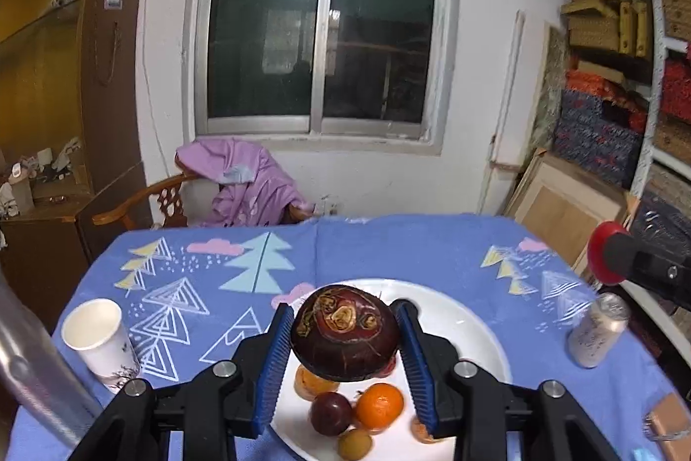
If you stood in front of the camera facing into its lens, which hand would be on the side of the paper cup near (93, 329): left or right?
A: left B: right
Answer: B: right
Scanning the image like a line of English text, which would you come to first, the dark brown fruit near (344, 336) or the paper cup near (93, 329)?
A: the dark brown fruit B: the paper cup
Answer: B: the paper cup
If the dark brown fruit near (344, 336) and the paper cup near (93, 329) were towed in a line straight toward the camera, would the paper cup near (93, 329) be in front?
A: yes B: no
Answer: B: no
